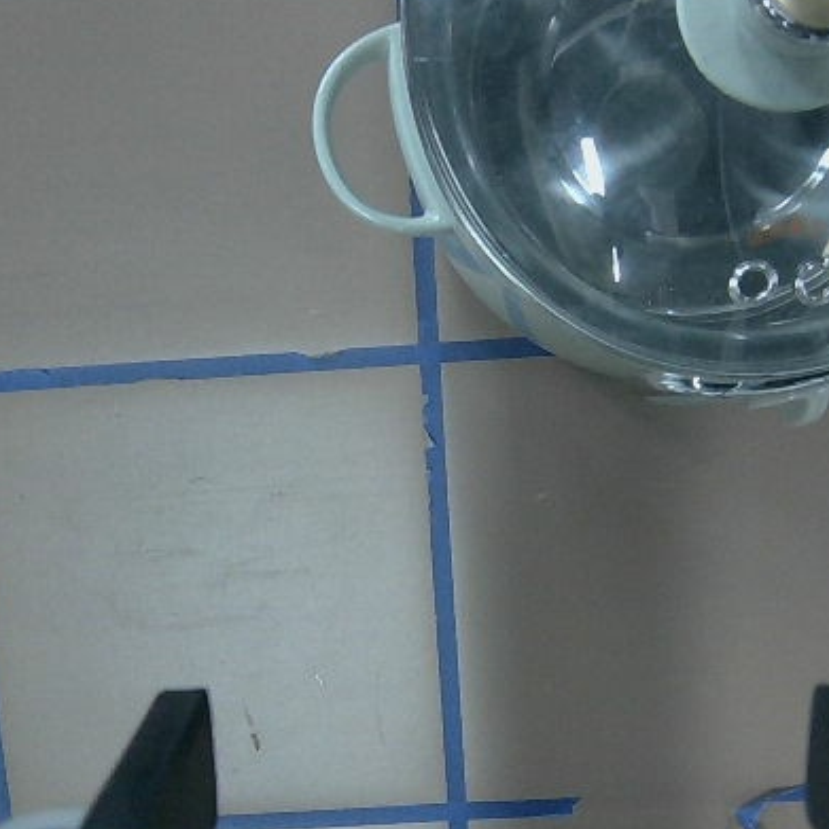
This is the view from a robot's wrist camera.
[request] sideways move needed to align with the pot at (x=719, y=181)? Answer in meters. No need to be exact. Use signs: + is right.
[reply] +0.10
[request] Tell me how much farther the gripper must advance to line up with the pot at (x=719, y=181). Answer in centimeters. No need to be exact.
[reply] 29
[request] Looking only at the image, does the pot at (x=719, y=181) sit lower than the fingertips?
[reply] no
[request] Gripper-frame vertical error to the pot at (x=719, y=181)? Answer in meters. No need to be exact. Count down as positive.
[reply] -0.11
